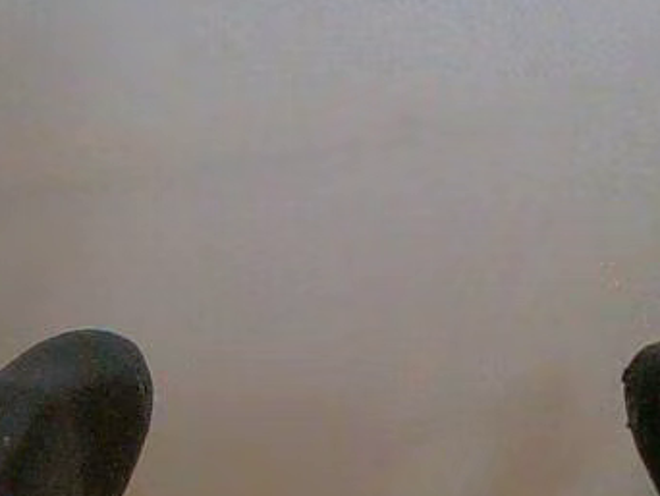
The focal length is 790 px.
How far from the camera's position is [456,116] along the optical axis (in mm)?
427

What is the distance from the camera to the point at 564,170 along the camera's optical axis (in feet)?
1.540

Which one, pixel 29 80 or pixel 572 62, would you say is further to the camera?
pixel 572 62

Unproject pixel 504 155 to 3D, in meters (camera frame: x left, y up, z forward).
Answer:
(-0.100, 0.052, 0.450)

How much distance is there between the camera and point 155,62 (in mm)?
362

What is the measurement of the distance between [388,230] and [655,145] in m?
0.175

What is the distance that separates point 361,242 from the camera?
1.475 ft

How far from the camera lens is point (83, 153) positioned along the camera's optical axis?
0.373 m

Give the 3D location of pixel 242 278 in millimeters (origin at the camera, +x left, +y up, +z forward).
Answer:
(49, -18, 437)

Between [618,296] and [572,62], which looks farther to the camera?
[618,296]

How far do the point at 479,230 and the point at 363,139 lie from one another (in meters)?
0.102

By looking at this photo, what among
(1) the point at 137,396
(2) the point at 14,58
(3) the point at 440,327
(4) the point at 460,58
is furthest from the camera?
(3) the point at 440,327

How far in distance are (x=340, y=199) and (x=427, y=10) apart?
0.107 m

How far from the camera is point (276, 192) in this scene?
416 millimetres

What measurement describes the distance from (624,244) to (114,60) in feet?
1.120

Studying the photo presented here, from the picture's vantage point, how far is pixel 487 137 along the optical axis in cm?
44.0

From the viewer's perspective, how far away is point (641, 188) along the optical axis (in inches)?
19.53

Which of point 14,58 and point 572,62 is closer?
point 14,58

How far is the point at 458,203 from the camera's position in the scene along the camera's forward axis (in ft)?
1.500

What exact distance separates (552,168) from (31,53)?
0.953ft

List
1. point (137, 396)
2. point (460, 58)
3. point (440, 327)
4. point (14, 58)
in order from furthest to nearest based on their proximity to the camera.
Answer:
point (440, 327) > point (460, 58) > point (14, 58) > point (137, 396)

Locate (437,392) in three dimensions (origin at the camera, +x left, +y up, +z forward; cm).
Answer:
(-7.4, -10.0, 53.3)

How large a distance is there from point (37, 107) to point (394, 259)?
213mm
